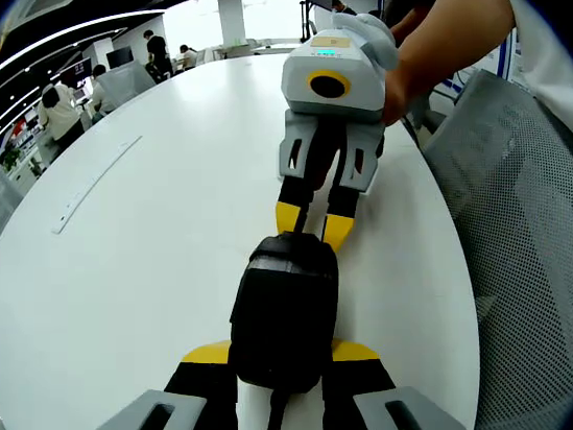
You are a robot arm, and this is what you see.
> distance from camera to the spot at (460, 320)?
Approximately 134 millimetres.
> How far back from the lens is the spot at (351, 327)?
Approximately 146 millimetres.
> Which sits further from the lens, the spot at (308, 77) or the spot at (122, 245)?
The spot at (122, 245).
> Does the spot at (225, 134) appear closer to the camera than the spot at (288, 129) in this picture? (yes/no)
No.
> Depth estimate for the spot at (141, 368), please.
Approximately 121 millimetres.
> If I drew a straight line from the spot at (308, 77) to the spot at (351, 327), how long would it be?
Approximately 181 millimetres.
